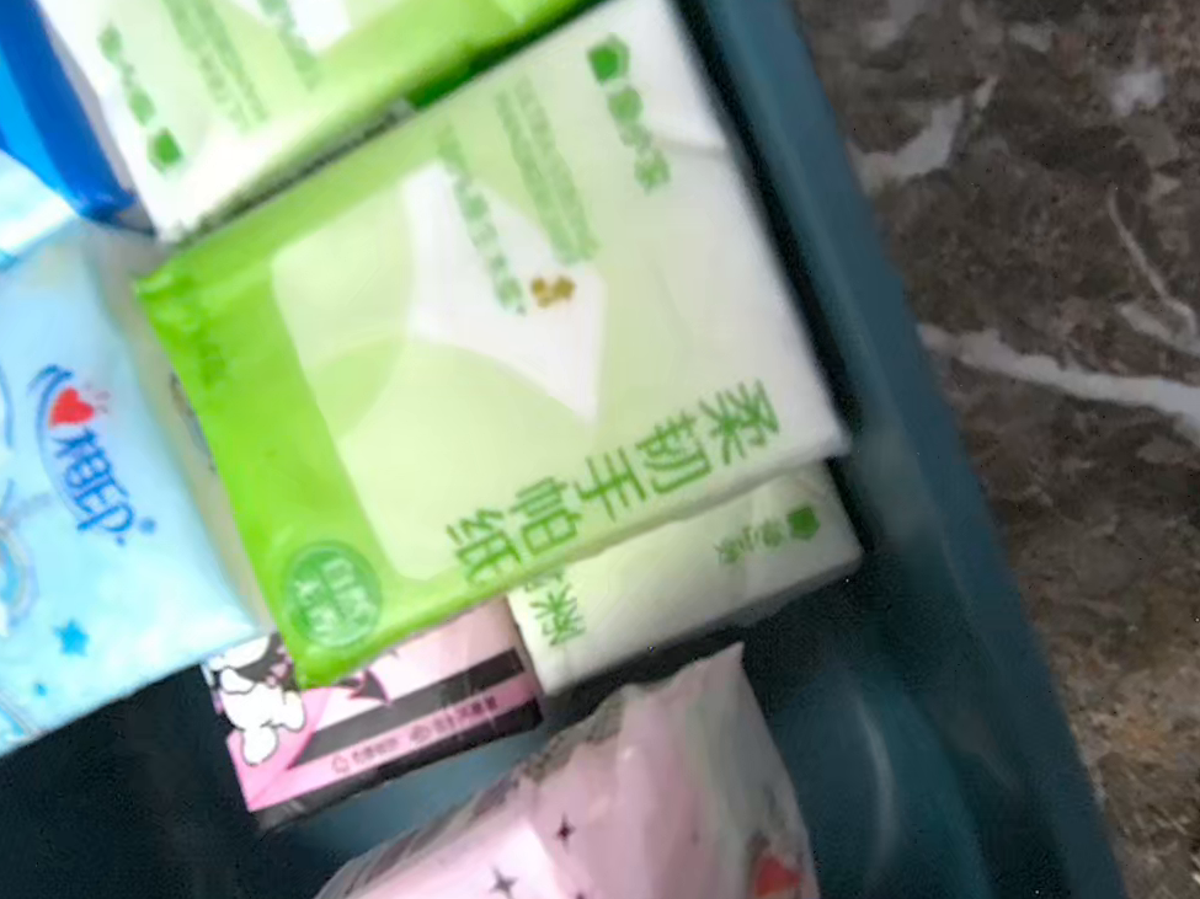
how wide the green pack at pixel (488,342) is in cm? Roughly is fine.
Around 7cm
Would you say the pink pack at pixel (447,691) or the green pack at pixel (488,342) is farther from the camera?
The pink pack
